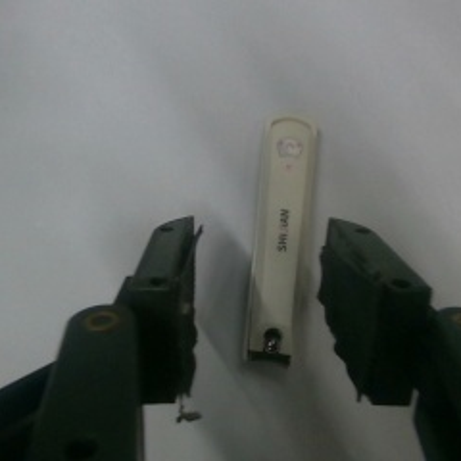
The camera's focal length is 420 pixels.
the slim white nail clipper at pixel [291, 137] real width (millimeters) ... 14
the slim white nail clipper at pixel [291, 137] length (millimeters) ... 73
the slim white nail clipper at pixel [291, 137] z distance from camera (millimeters) ... 127
